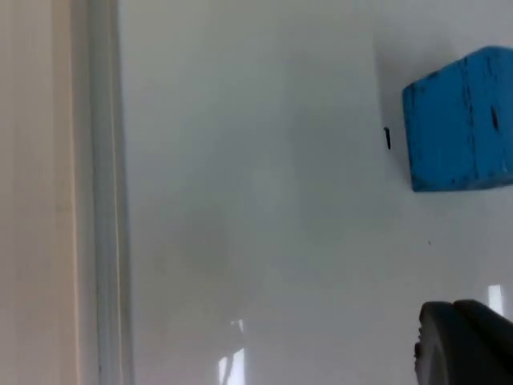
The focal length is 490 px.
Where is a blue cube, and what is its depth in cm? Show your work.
Position in the image: (458, 108)
Opposite edges: (457, 61), (457, 189)
Size in pixels = 189 - 61 = 128 px
Physical size ~ 5.6 cm
Depth = focal length * physical size / size in pixels = 490 * 5.6 / 128 = 21.4 cm
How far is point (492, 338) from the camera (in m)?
0.098
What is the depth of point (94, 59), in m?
0.182
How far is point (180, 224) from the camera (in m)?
0.187
